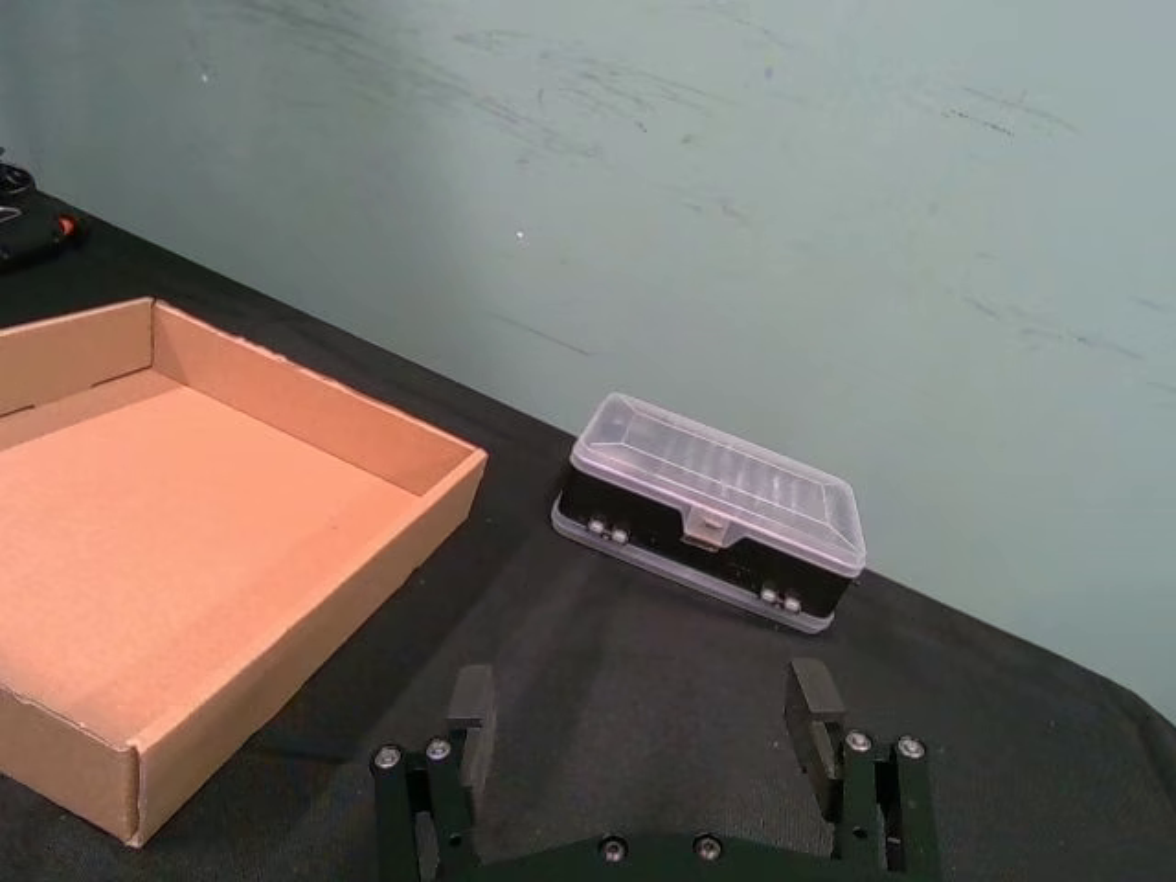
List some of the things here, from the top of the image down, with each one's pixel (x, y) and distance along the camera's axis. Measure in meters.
open cardboard box: [195, 519], 0.301 m
clear plastic storage box: [767, 533], 0.353 m

